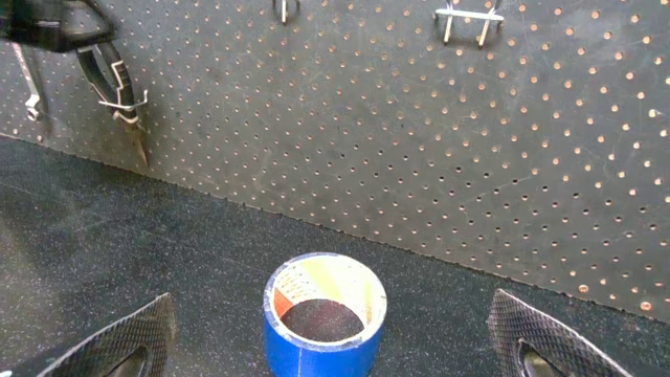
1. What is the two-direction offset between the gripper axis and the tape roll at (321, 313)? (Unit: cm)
Left: 1.2 cm and down: 15.8 cm
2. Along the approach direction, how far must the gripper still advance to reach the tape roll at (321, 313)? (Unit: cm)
13.6 cm
